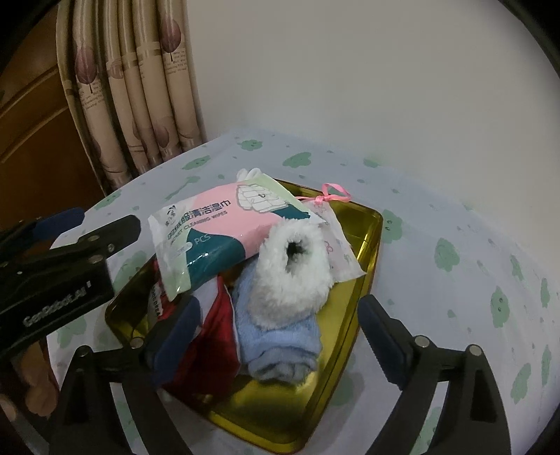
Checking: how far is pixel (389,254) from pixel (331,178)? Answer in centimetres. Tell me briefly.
Going straight from pixel (389,254) to pixel (331,178) covers 14.8 cm.
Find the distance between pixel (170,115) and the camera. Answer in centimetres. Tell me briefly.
The range from the camera to pixel (170,115) is 51.8 cm.
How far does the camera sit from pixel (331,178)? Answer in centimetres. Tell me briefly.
Looking through the camera, pixel (331,178) is about 30.2 cm away.
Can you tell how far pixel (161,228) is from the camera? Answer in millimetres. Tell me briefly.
Pixel (161,228) sits 143 mm from the camera.
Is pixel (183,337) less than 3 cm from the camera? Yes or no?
no
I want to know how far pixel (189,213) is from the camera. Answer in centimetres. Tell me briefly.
Measured from the camera, pixel (189,213) is 13.9 cm away.
